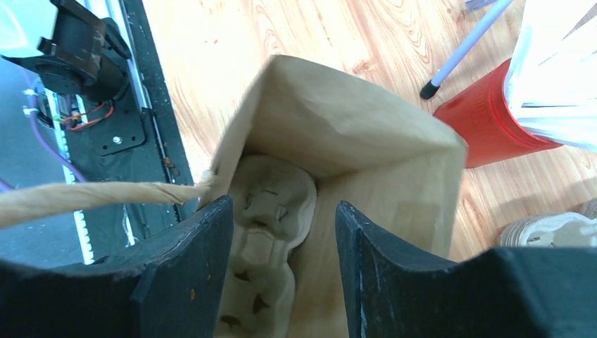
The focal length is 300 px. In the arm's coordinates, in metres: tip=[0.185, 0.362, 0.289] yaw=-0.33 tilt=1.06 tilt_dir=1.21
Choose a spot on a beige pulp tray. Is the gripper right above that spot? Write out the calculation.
Beige pulp tray: at (550, 230)
Spot straight below the gripper: (280, 215)
Offset right in the picture ≈ 0.320 m
Offset up in the picture ≈ -0.020 m
Picture right, in the arm's axes = (cos(yaw), sin(yaw)) = (cos(-0.33), sin(-0.33)) = (0.946, -0.324)
Picture up, in the arm's axes = (-sin(yaw), cos(yaw)) = (0.324, 0.946)
Move = offset right · picture right + offset up · picture up = 0.320 · (0.946, -0.324) + (-0.020) · (0.324, 0.946) = (0.296, -0.123) m
New position = tip + move = (0.185, 0.362) + (0.296, -0.123) = (0.481, 0.239) m
Length of the move = √(0.296² + (-0.123)²) = 0.321 m
Lined up (within 0.02 m)? 0.321 ≥ 0.02, so no
